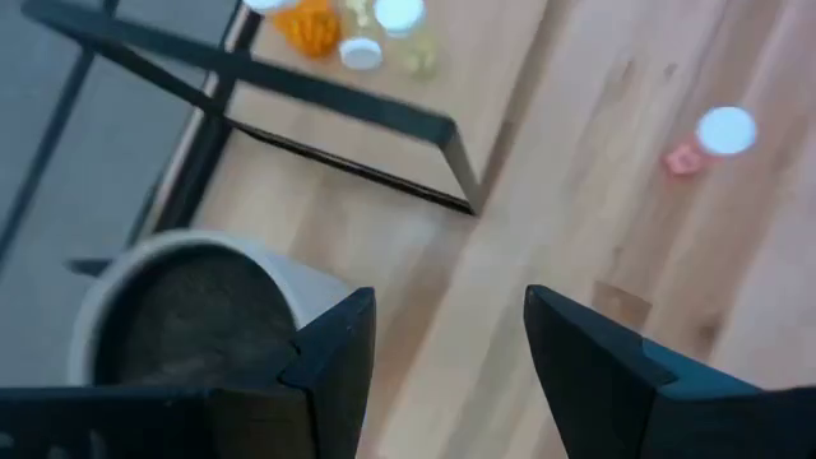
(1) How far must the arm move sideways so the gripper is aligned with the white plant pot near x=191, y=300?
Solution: 12.8 centimetres to the left
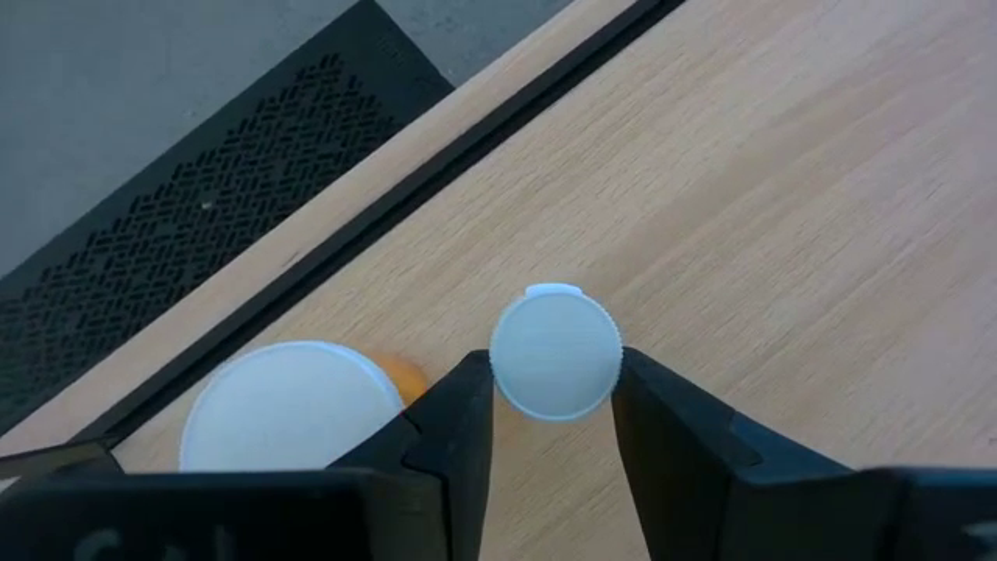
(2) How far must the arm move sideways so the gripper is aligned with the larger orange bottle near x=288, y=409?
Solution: 5.2 centimetres to the left
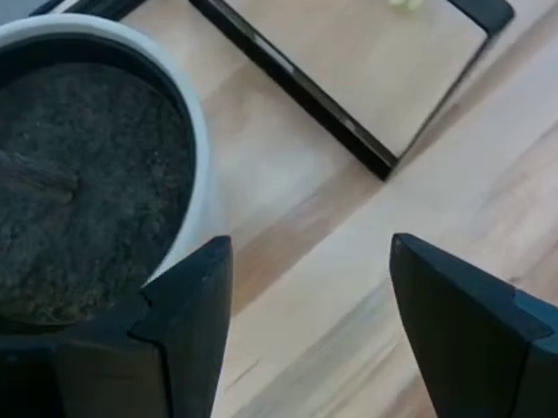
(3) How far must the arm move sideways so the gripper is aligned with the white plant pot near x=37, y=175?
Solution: 9.6 centimetres to the left
